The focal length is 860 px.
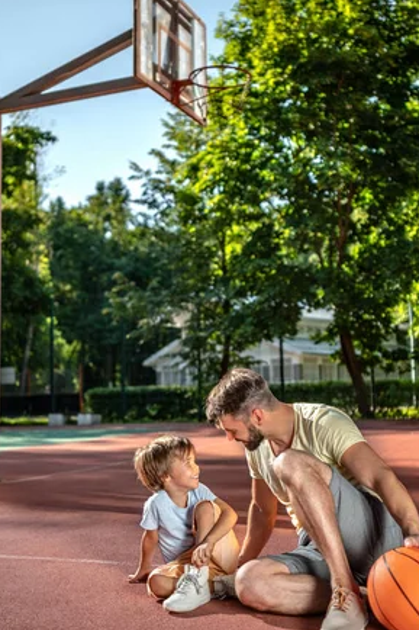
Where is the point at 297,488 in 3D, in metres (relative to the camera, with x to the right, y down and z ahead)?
(0.36, 0.70, 3.47)

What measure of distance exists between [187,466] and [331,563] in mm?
941

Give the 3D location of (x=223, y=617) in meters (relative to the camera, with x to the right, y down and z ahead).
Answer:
(0.06, 1.33, 3.83)

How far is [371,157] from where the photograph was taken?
65.7ft

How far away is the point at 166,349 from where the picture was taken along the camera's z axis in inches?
1700

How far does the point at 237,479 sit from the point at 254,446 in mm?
6212

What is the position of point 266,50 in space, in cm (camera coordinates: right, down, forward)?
(135, -633, 2049)

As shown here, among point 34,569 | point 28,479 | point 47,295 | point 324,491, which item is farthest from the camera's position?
point 47,295

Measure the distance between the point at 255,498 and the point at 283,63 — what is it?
17516 millimetres

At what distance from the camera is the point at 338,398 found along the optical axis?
24.7m

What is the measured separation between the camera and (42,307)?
32.5 m

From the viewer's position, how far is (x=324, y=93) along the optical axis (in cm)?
2029

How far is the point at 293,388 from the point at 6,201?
16.4m

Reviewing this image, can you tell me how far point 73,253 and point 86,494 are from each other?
36001 millimetres

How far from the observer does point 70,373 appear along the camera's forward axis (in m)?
63.0

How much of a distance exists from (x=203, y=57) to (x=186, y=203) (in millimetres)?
13761

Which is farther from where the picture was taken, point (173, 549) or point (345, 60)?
point (345, 60)

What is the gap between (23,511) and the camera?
7636 mm

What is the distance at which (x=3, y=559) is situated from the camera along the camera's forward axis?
542 cm

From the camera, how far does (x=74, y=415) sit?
3566 cm

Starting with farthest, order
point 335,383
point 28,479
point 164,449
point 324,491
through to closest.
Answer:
point 335,383 → point 28,479 → point 164,449 → point 324,491

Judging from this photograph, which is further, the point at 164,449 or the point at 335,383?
the point at 335,383

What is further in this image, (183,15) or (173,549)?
(183,15)
